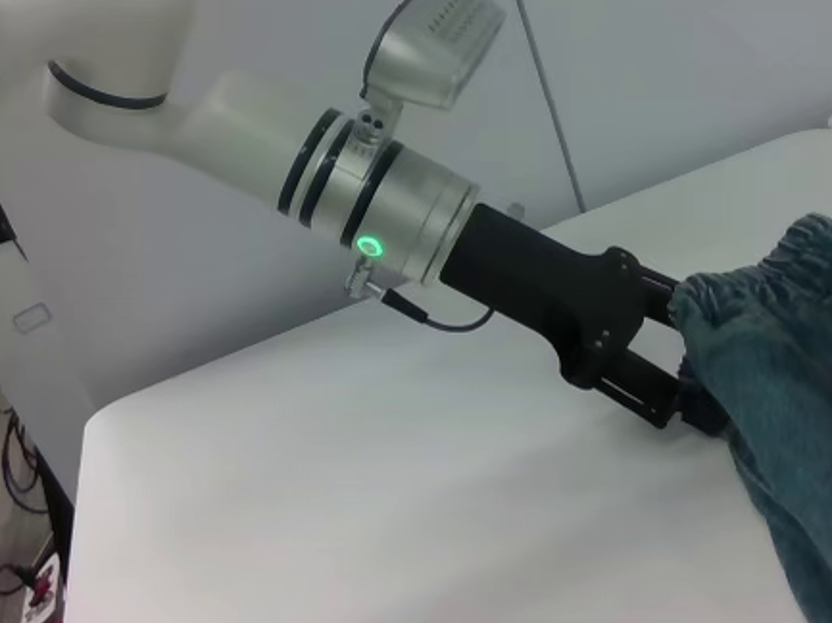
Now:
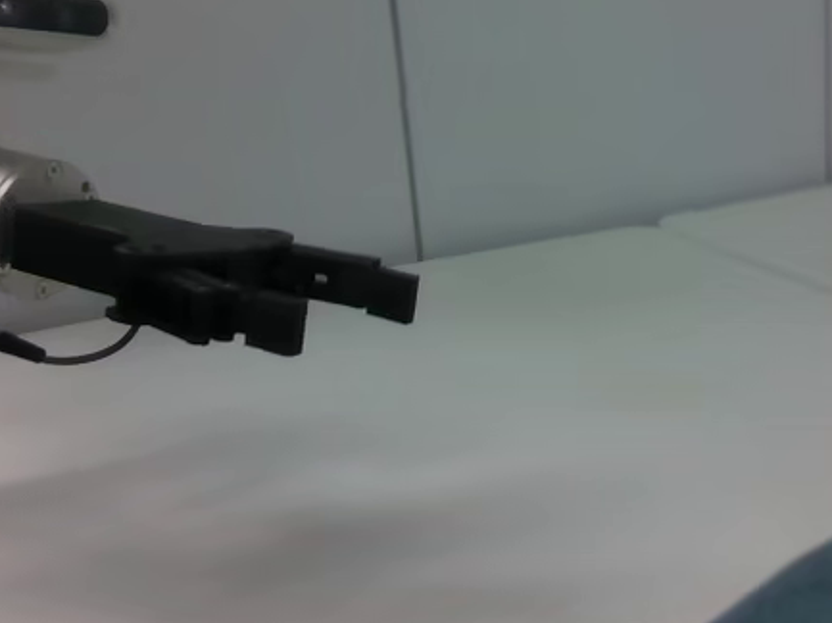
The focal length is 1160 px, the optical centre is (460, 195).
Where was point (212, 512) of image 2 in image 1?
[412, 541]
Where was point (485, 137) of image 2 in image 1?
[625, 73]
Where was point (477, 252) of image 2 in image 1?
[640, 190]
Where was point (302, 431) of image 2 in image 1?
[488, 435]
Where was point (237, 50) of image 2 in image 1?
[360, 45]
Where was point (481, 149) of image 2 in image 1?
[623, 86]
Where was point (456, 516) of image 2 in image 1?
[647, 522]
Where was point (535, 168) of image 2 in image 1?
[684, 93]
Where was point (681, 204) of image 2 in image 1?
out of view
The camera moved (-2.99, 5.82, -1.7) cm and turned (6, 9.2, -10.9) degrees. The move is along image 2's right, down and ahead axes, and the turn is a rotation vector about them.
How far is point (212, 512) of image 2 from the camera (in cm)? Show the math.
Same point in image 1: (412, 541)
Lens distortion: small
Corrected for the turn = (412, 541) rotated by (-6, -9.2, 10.9) degrees = (137, 653)
Disparity in y = 653 - 512 = 141 px
Pixels from centre = 653 - 195 = 458 px
Depth = (focal length * move down - pixels from centre * move ahead) / disparity = (1160 * 5.82 - 458 * (-1.7)) / 141 = (6751.2 - (-778.6)) / 141 = 7529.8 / 141 = 53.4 cm
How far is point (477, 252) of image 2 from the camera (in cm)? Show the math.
Same point in image 1: (640, 190)
Lens distortion: small
Corrected for the turn = (640, 190) rotated by (-6, -9.2, 10.9) degrees = (440, 327)
Disparity in y = 327 - 252 = 75 px
Pixels from centre = 327 - 195 = 132 px
Depth = (focal length * move down - pixels from centre * move ahead) / disparity = (1160 * 5.82 - 132 * (-1.7)) / 75 = (6751.2 - (-224.4)) / 75 = 6975.6 / 75 = 93.0 cm
